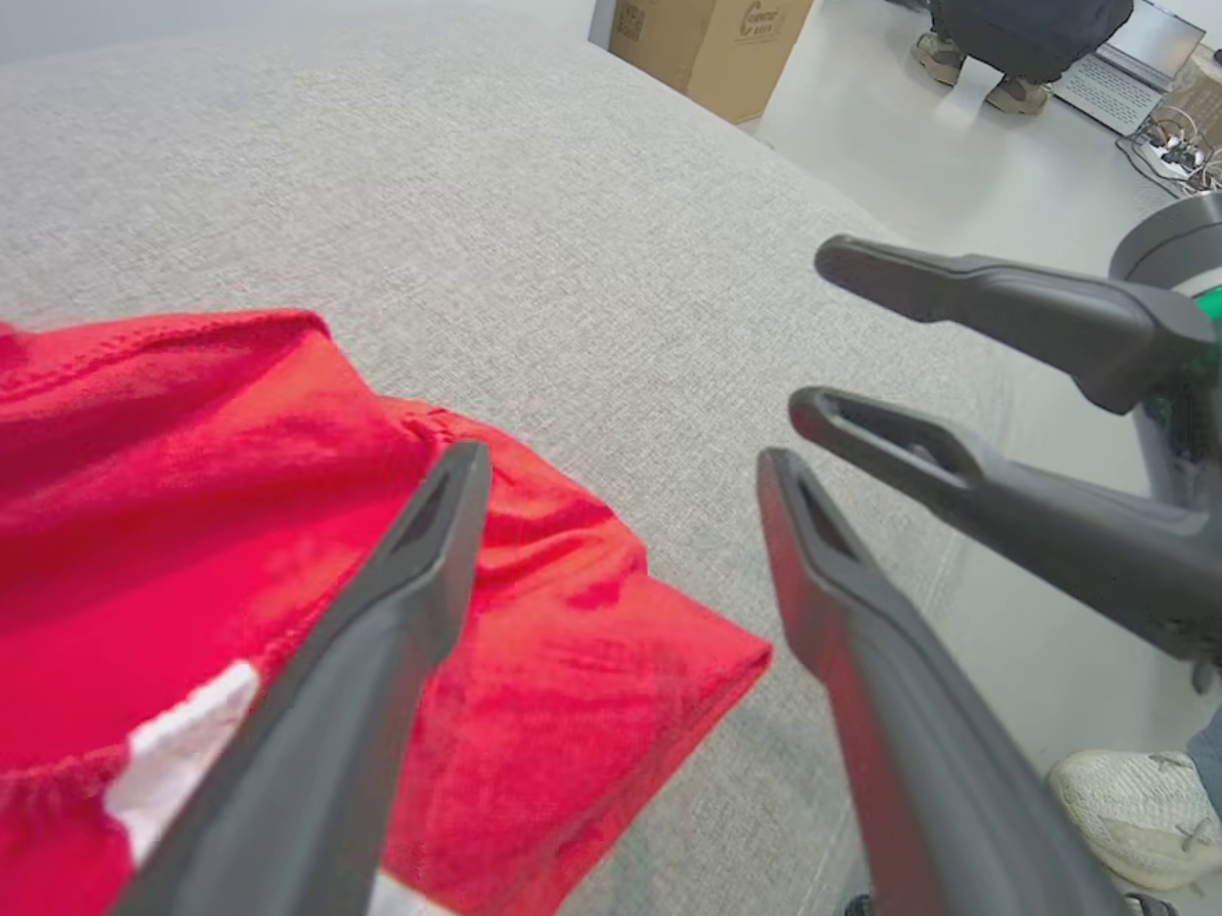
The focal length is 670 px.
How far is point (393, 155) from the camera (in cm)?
30.1
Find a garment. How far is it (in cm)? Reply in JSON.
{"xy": [1030, 8], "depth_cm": 155.5}
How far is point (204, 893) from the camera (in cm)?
4.5
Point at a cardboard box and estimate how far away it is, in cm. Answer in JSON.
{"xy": [710, 8], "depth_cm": 97.1}
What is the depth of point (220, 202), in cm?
24.7
